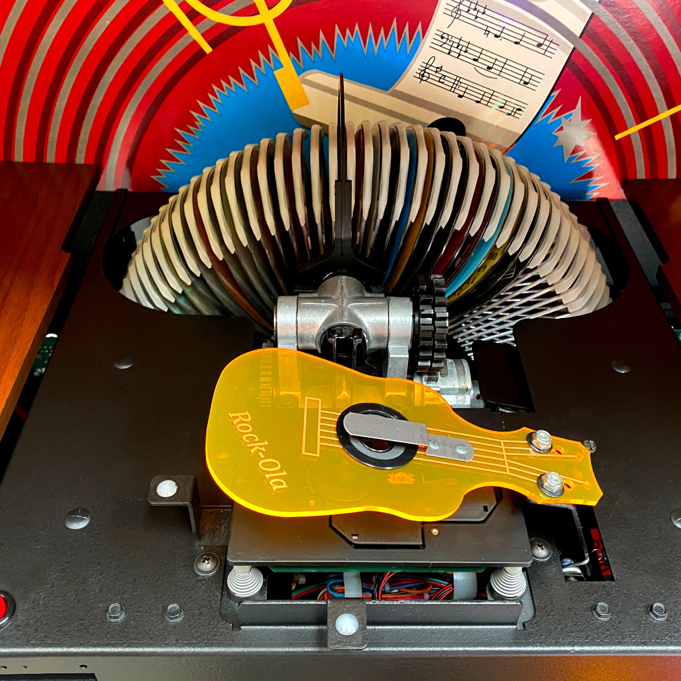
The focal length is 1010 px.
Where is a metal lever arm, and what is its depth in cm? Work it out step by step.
Position in the image: (406, 435)
Edges: (344, 419), (473, 453)
Span in pixels = sqrt((473 - 344)**2 + (453 - 419)**2) = 133 px
Real span ~ 8.7 cm
Depth = focal length * real span / span in pixels = 1010 * 8.7 / 133 = 66.1 cm
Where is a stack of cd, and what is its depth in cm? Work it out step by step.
Position in the image: (390, 231)
Edges: (148, 227), (588, 234)
Span in pixels = sqrt((588 - 148)**2 + (234 - 227)**2) = 440 px
Real span ~ 35.2 cm
Depth = focal length * real span / span in pixels = 1010 * 35.2 / 440 = 80.8 cm
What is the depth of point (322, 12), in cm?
85.3
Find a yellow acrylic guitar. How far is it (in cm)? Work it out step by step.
Position in the image: (369, 446)
Edges: (208, 421), (595, 478)
Span in pixels = sqrt((595 - 208)**2 + (478 - 421)**2) = 391 px
Real span ~ 25.5 cm
Depth = focal length * real span / span in pixels = 1010 * 25.5 / 391 = 65.9 cm
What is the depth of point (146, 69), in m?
0.891
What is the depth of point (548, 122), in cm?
91.7
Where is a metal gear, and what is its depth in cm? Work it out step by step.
Position in the image: (430, 325)
Edges: (428, 373), (432, 274)
Span in pixels = sqrt((432 - 428)**2 + (373 - 274)**2) = 99 px
Real span ~ 7.0 cm
Depth = focal length * real span / span in pixels = 1010 * 7.0 / 99 = 71.4 cm
